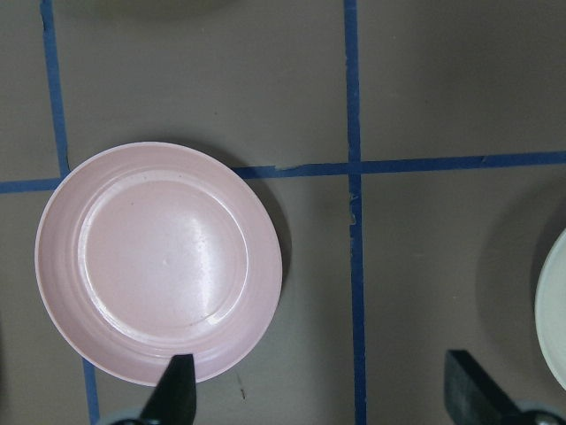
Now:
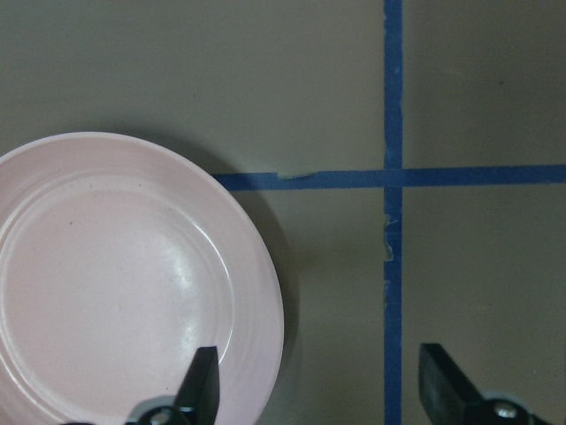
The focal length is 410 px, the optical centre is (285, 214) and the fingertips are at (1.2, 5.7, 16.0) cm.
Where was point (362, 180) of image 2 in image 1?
[333, 169]
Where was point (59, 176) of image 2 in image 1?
[123, 172]
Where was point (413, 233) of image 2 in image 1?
[370, 206]
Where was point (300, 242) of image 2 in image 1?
[292, 213]
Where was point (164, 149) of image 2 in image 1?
[197, 151]
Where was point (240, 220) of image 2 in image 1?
[251, 199]
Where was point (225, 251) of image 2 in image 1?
[240, 221]
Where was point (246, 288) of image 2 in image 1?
[256, 246]
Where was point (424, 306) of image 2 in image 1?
[379, 257]
